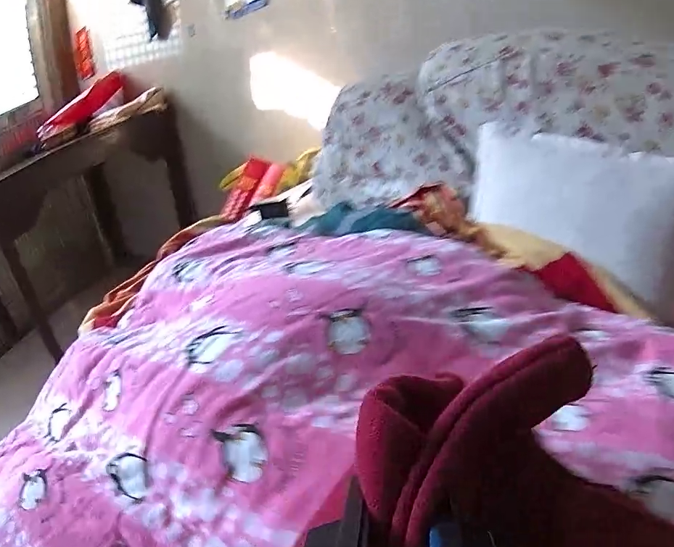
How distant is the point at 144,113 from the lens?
1.597m

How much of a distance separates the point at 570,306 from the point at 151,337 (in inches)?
18.13

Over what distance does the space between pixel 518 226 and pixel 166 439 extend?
56.4 centimetres

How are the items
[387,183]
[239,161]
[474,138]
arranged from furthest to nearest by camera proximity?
[239,161] > [387,183] > [474,138]

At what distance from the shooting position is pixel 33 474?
12.61 inches

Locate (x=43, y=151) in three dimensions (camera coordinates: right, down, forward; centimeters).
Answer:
(-120.4, -56.7, 150.4)

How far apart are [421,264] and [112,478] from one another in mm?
369

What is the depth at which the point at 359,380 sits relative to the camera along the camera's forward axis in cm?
34.6

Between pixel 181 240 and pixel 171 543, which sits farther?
pixel 181 240

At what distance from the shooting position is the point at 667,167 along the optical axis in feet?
1.800

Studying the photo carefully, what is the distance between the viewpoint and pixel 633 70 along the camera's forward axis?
1.953 feet

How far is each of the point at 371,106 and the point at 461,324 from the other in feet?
2.159

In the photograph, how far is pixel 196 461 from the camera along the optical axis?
0.293m

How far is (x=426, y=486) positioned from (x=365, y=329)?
0.937 ft

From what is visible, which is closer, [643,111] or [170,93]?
[643,111]

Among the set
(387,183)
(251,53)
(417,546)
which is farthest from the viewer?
(251,53)

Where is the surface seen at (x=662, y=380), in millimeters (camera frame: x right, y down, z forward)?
(280, 80, 303)

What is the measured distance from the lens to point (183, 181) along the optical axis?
183.2 centimetres

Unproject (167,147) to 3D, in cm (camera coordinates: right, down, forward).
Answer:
(-70.6, -55.2, 173.1)

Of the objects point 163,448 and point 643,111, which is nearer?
point 163,448

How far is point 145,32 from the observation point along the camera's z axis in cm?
159.3

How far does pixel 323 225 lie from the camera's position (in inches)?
29.66

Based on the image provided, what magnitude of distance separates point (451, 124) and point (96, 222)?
2149 millimetres
